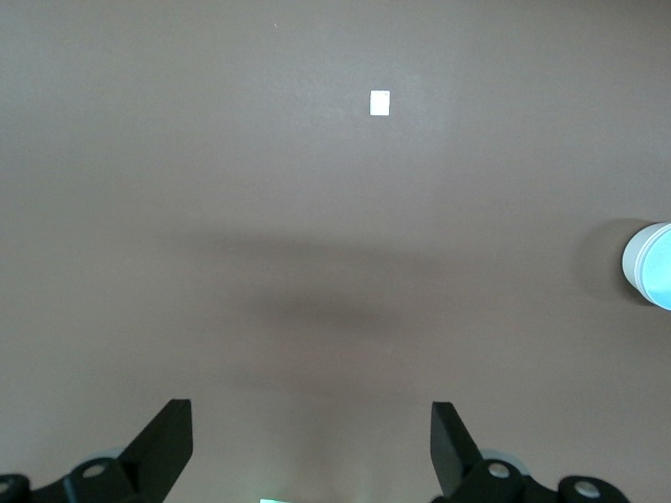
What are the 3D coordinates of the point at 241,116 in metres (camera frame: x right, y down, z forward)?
(-0.131, -0.188, 0.546)

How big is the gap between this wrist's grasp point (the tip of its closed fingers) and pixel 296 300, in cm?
44.4

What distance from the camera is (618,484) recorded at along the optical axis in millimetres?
665

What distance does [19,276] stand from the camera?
0.606m

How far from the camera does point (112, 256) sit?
1.954 ft

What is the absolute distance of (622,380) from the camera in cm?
62.4

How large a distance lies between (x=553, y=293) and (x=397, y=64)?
39.3cm

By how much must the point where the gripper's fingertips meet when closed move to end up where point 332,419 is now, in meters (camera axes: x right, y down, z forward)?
(0.001, 0.201, 0.486)

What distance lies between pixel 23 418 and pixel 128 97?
21.60 inches

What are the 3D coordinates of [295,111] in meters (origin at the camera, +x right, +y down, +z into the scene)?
(-0.058, -0.193, 0.543)

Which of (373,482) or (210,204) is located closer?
(210,204)

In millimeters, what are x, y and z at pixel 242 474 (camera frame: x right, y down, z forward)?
(-162, 368, 680)

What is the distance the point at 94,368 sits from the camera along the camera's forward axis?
0.639m

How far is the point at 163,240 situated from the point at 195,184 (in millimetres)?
96

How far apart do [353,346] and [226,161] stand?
0.327 meters

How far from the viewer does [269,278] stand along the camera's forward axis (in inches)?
23.53

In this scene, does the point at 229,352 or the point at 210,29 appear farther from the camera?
the point at 229,352

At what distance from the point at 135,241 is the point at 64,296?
0.148 metres

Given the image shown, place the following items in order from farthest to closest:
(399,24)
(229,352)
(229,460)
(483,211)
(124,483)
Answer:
(229,460) > (229,352) > (483,211) > (399,24) > (124,483)

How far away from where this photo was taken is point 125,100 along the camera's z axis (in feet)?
1.784

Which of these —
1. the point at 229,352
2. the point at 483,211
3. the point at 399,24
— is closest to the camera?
the point at 399,24

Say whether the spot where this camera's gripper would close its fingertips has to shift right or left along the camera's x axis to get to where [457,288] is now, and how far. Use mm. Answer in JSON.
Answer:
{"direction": "right", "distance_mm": 184}

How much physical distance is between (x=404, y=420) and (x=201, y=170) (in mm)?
491

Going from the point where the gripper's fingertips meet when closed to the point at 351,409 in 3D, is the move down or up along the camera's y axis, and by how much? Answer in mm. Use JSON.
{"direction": "down", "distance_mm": 182}

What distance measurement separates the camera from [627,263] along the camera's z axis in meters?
0.568

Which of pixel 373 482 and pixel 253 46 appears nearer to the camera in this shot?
pixel 253 46

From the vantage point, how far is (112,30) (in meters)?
0.524
